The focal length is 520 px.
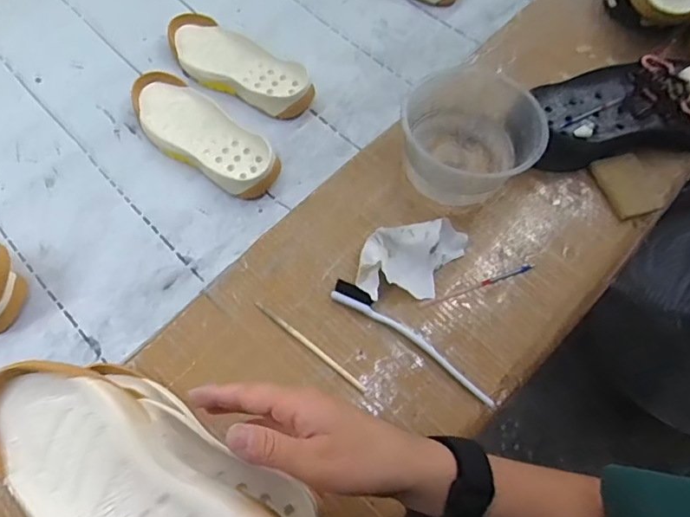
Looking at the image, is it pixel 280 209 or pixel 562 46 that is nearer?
pixel 280 209

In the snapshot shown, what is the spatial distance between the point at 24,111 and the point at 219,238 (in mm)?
302

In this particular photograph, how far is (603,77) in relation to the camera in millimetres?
631

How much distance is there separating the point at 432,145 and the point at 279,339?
10.55 inches

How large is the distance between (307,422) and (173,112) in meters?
0.45

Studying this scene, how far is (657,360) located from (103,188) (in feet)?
3.57

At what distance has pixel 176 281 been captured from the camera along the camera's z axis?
1.692 feet

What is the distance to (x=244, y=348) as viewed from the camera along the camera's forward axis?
0.46 metres

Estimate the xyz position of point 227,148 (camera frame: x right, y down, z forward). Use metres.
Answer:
(-0.136, -0.125, 0.582)

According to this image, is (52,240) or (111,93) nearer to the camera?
(52,240)

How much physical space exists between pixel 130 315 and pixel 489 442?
931 mm

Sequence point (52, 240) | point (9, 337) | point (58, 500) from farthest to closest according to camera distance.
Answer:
point (52, 240)
point (9, 337)
point (58, 500)

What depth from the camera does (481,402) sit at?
18.45 inches

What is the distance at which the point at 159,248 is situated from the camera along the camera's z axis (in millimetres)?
528

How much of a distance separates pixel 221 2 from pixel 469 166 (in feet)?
1.41

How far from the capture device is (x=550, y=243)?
22.21 inches

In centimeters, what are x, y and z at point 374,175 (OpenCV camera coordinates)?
(2.8, -8.9, 56.9)

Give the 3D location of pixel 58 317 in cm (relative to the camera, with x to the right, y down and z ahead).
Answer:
(-28.5, 5.9, 48.1)

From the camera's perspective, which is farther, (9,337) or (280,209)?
(280,209)

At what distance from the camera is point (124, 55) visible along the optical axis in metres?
0.65

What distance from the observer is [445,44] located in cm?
72.9

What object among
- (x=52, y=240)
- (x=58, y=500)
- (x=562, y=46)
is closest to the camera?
(x=58, y=500)

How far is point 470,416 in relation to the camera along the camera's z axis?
0.47m
